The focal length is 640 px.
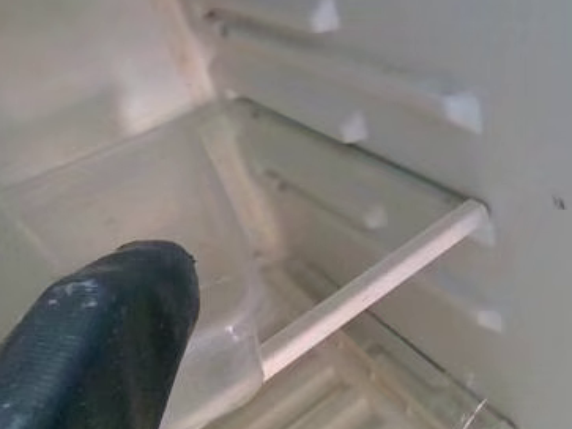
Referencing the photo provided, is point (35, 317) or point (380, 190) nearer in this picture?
point (35, 317)

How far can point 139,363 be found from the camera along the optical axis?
0.261 ft

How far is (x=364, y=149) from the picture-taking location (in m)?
0.330

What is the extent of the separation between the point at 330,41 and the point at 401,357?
0.234 metres

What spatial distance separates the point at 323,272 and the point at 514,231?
0.242 meters

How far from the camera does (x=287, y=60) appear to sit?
0.344m

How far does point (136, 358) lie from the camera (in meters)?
0.078

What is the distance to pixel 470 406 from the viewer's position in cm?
39.3

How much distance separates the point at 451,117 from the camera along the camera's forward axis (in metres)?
0.256

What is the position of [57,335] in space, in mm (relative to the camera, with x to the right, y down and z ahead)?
(-23, 12, 68)

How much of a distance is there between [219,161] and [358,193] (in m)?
0.154

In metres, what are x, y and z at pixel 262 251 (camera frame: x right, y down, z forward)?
(-0.018, 0.030, 0.529)

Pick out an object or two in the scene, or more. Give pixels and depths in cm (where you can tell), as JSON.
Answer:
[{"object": "clear drawer", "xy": [130, 196]}, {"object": "white shelf rail", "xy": [372, 279], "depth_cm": 25.3}]

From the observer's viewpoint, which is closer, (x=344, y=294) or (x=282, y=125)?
(x=344, y=294)

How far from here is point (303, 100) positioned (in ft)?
1.160

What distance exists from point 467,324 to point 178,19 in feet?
0.864

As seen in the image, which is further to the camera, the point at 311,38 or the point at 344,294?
the point at 311,38

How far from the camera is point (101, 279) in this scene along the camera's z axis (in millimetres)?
78
